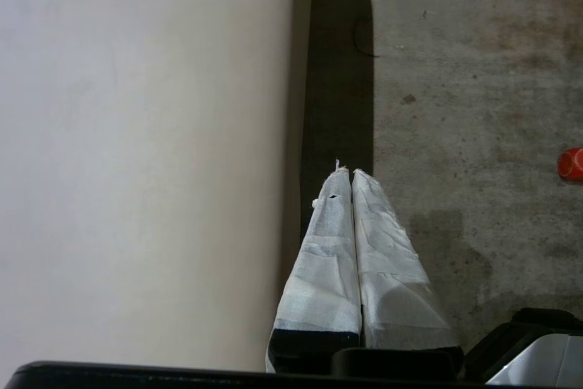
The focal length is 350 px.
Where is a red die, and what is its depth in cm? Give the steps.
Pixel: (580, 164)
Endpoints: (580, 147), (580, 181)
Span in the image = 181 − 147 = 34 px
Physical span ≈ 6.1 cm
Distance = focal length × physical span ÷ span in the image = 350 × 6.1 ÷ 34 = 62.8 cm
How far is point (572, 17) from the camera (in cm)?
70.8
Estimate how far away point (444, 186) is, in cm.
65.4
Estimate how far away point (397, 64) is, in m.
0.70
